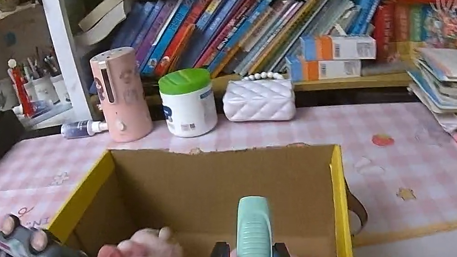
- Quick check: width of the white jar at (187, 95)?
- 88 millimetres
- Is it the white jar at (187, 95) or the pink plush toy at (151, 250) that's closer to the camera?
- the pink plush toy
